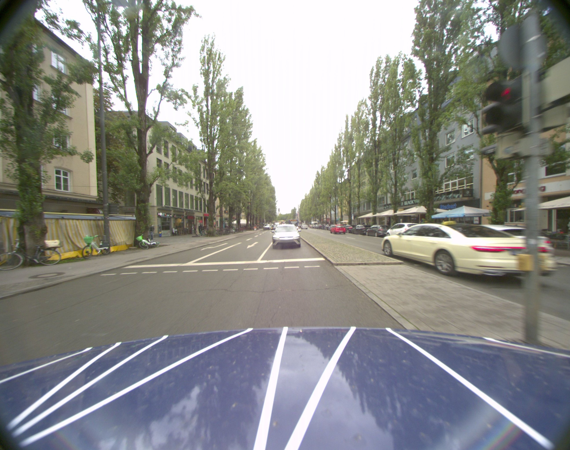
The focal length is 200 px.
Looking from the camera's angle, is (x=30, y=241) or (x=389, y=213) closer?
(x=30, y=241)

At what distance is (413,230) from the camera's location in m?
16.9

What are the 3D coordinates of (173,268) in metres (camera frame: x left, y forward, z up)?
(4.59, 8.16, -1.70)

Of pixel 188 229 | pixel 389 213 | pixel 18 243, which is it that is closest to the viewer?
pixel 18 243

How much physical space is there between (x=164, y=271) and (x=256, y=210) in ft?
179

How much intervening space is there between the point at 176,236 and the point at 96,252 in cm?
2064

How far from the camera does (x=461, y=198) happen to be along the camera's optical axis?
22.6m

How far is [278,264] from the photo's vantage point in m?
8.17

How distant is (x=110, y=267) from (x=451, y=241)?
12729 mm

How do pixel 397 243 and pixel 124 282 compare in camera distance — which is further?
pixel 397 243

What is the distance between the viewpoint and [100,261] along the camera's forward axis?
9929 mm

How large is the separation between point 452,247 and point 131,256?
14.6 metres

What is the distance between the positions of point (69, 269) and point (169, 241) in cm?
1284

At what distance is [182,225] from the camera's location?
37572mm

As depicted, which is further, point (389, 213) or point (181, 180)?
point (389, 213)

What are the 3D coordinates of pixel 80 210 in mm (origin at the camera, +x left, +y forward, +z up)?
(17262, 16804, 1440)

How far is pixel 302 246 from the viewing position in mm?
14161

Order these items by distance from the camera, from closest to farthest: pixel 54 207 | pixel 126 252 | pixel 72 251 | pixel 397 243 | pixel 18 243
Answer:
pixel 397 243 < pixel 18 243 < pixel 72 251 < pixel 126 252 < pixel 54 207

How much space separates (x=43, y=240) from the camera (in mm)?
8560

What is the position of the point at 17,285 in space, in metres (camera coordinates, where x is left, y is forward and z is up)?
(8.19, 6.11, -1.79)

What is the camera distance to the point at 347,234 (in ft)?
96.0

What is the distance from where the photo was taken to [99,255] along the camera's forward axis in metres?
10.6

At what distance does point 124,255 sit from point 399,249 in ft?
47.4
